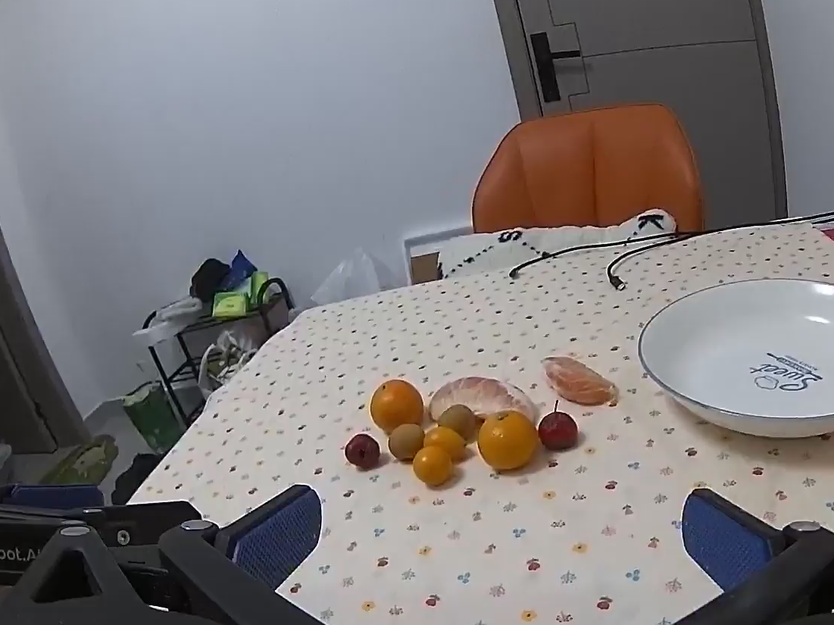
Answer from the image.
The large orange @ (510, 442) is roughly 38 mm across.
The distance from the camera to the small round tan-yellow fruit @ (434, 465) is 357 mm.
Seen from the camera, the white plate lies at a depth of 400 mm.
